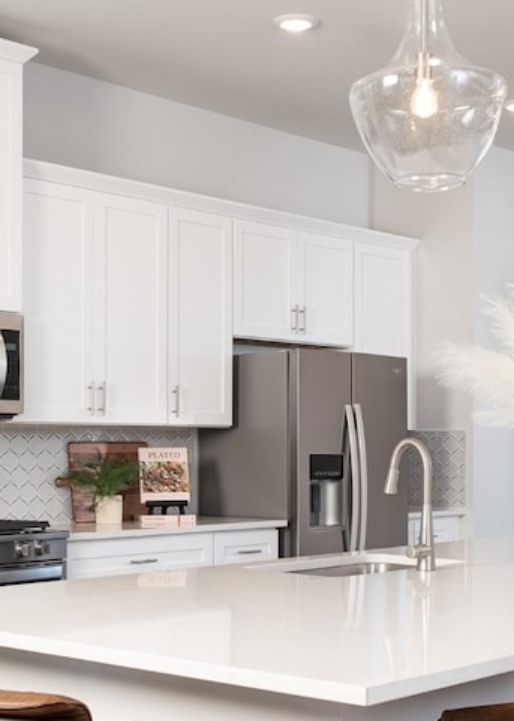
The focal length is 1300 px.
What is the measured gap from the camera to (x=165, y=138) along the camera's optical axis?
20.3 feet

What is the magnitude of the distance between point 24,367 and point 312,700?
9.80 ft

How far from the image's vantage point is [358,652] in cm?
217

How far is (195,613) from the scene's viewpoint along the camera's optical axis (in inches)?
103

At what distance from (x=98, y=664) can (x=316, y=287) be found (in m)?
4.00

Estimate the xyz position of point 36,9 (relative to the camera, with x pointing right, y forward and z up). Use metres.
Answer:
(-0.82, 4.89, 1.29)

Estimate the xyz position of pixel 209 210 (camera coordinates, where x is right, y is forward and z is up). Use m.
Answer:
(-0.22, 5.94, 0.67)

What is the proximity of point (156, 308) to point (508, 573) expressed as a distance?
2.51m

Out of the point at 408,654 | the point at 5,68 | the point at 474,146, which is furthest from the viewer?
the point at 5,68

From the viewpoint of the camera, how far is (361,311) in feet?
22.2

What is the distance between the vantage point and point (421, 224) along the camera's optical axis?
283 inches

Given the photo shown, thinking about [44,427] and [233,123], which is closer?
[44,427]

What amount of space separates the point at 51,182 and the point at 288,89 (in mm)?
1325

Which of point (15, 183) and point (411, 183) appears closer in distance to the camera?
point (411, 183)

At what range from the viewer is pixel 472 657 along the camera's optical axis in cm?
213

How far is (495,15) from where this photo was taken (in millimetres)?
5014

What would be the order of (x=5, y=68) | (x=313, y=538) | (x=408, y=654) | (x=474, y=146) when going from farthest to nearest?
(x=313, y=538), (x=5, y=68), (x=474, y=146), (x=408, y=654)

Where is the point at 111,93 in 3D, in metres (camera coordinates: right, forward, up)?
(-0.66, 5.93, 1.20)

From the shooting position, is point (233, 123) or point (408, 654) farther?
point (233, 123)

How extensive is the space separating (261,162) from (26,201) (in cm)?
185

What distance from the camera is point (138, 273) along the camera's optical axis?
5.58 metres

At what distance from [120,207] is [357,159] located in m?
2.17

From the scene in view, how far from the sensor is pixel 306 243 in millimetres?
6438
